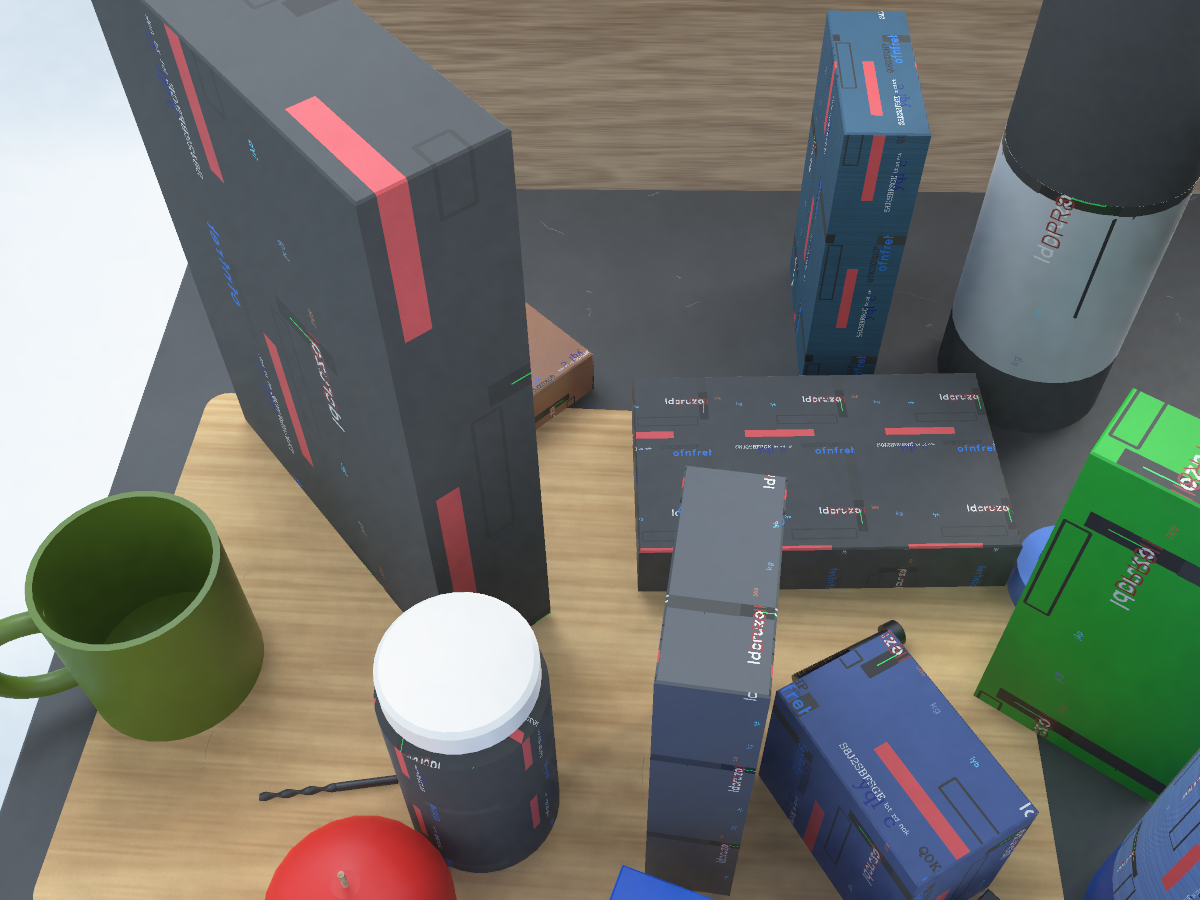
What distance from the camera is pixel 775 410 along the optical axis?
62.1cm

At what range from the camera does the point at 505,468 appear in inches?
19.06

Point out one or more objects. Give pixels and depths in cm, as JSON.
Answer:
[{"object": "box", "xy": [849, 468], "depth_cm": 59.7}]

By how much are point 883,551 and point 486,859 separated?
226 mm

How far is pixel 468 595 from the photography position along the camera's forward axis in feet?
1.47

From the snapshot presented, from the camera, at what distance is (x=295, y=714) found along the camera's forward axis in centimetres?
55.7

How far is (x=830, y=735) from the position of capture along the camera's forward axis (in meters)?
0.46

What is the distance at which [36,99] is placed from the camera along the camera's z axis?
1.95 m

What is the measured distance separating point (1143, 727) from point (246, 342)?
1.380ft

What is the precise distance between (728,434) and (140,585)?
0.959 ft

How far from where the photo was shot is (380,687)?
42.5 centimetres

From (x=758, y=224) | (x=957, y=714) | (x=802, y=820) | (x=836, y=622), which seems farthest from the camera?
(x=758, y=224)

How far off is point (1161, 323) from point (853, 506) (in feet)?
0.84

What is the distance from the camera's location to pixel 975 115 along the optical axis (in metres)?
0.94

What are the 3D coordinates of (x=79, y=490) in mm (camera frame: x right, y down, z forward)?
(-619, 48, 1457)

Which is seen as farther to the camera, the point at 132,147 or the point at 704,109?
the point at 132,147

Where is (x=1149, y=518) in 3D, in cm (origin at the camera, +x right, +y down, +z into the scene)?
(18.9, 2.4, 42.2)

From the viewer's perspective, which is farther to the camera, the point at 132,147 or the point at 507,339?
the point at 132,147
